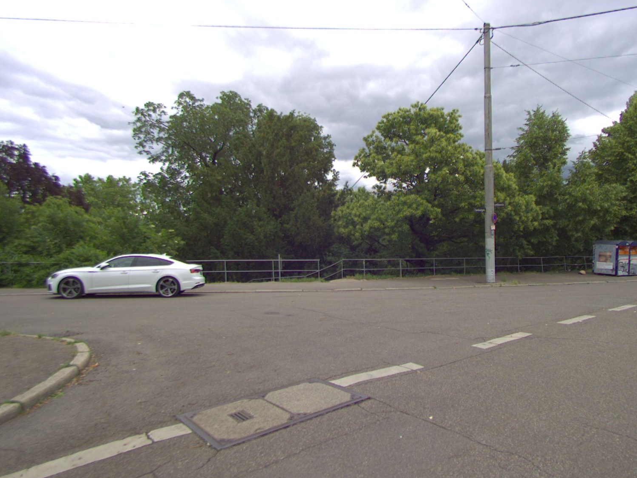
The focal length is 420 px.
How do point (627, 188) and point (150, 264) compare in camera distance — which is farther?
point (627, 188)

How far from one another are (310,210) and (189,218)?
7.88 metres

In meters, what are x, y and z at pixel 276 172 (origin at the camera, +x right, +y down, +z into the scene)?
(-2.38, -3.69, 24.45)

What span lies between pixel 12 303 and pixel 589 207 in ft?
87.8

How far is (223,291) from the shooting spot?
15798 mm

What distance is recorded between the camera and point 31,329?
8391 mm

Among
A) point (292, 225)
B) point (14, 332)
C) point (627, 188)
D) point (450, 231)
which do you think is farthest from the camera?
point (627, 188)

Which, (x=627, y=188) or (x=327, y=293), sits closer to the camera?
(x=327, y=293)

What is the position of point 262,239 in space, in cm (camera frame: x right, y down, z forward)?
(-278, 2, 2136)

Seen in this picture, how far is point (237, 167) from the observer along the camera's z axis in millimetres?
27274

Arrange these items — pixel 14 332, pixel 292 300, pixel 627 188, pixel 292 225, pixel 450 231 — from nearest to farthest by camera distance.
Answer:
pixel 14 332 → pixel 292 300 → pixel 292 225 → pixel 450 231 → pixel 627 188

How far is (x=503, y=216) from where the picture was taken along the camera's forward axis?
23.0m

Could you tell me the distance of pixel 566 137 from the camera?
26.2m

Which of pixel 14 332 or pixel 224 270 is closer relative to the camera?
pixel 14 332

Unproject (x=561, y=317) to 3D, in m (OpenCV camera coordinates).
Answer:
(5.08, 1.59, 8.56)

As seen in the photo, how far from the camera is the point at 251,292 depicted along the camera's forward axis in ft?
50.7

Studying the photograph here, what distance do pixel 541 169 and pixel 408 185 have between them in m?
7.86

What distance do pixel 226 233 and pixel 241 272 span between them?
7.71ft

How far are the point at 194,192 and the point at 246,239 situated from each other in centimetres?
471

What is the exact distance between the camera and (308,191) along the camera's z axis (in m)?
23.1

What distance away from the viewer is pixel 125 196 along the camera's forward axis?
64144mm

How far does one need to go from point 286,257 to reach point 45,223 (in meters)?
10.9

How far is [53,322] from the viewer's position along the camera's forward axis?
365 inches
